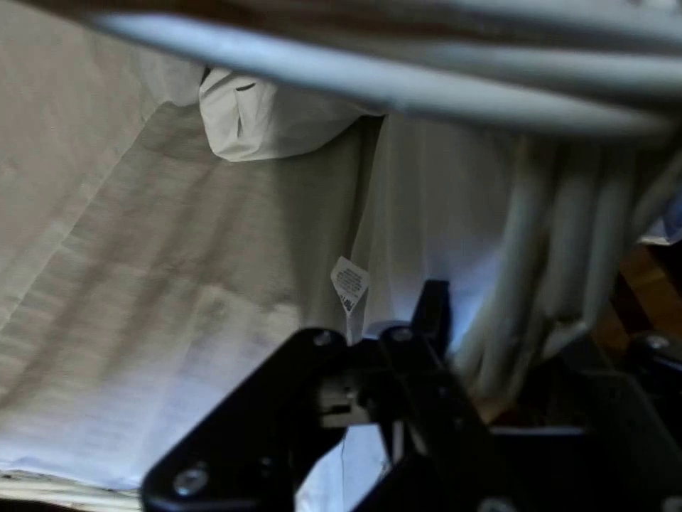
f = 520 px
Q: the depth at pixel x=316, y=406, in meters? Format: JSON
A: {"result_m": 0.104}
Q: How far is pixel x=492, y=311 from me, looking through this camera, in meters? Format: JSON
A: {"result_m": 0.118}
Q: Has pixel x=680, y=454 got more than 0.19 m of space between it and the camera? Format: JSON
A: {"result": false}
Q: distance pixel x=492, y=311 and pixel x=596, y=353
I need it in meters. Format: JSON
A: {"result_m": 0.024}
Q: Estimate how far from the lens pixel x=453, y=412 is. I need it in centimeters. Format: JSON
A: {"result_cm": 9.1}
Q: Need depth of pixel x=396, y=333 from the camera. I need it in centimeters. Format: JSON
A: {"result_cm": 12.4}
